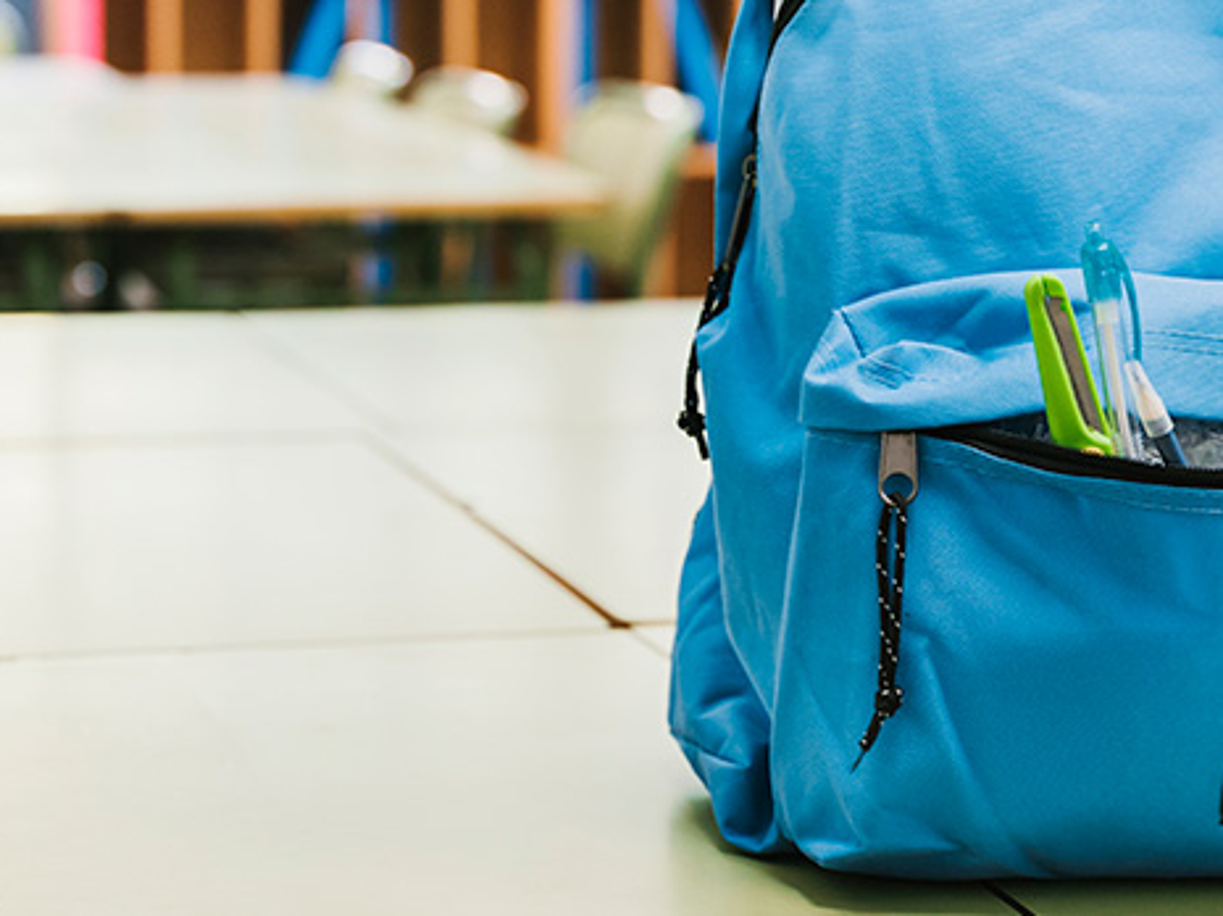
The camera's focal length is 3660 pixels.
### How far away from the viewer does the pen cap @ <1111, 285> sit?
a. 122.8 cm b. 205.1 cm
a.

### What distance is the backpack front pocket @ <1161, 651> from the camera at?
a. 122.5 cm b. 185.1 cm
a.

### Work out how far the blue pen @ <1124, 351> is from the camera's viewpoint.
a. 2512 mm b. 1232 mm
b.

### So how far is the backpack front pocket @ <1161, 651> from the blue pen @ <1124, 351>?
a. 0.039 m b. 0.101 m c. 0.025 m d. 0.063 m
b.

